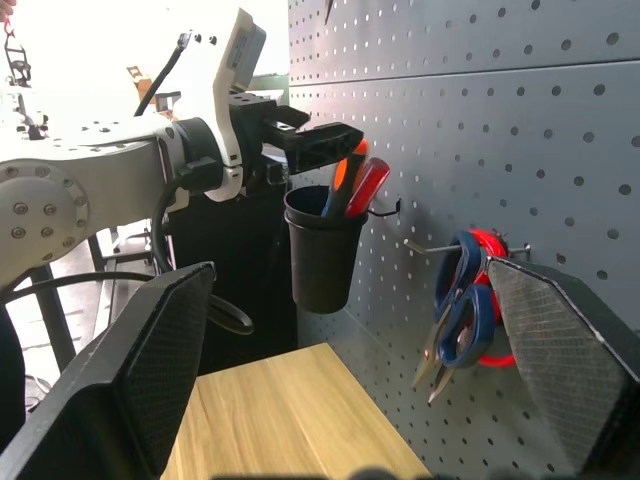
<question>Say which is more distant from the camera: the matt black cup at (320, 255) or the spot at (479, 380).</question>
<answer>matt black cup at (320, 255)</answer>
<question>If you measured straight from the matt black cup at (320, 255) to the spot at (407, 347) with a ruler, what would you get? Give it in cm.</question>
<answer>14.0</answer>
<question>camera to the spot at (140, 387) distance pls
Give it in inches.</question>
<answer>2.5</answer>
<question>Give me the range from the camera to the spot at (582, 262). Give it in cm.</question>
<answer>22.7</answer>
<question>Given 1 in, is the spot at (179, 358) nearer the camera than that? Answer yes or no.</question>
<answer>No</answer>
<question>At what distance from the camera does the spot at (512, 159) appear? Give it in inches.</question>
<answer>10.2</answer>
